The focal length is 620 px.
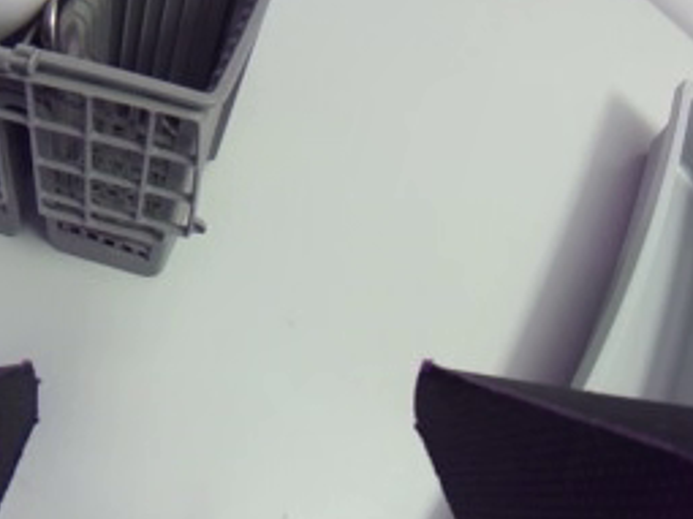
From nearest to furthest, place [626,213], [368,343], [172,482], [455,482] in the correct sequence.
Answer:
[455,482] < [172,482] < [368,343] < [626,213]

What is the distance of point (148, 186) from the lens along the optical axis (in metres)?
0.18

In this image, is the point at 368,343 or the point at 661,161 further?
the point at 661,161

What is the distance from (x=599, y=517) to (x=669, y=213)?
397 millimetres

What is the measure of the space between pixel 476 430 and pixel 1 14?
15.0cm

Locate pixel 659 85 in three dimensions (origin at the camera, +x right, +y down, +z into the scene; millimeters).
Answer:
(279, -143, 476)

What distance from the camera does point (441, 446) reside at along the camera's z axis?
0.10m

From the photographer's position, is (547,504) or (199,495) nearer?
(547,504)

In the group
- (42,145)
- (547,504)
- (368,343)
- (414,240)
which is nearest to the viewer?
(547,504)

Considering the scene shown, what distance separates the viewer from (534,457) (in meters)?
0.07

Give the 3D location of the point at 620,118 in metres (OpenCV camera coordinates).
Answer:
(0.210, -0.101, 0.426)

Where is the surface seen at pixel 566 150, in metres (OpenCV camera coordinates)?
(0.145, -0.068, 0.381)

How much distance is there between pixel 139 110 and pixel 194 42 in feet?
0.25

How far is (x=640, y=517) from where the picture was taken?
5.2 cm

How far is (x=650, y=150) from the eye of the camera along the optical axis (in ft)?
1.33

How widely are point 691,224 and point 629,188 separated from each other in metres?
0.07

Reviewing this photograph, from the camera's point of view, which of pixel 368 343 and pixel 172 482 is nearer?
pixel 172 482

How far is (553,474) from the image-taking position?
6.8cm

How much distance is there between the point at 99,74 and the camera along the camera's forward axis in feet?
0.46

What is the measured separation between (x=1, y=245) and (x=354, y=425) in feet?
0.54

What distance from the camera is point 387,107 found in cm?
33.7

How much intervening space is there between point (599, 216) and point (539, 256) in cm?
6.8

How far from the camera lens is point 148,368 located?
22.9 centimetres
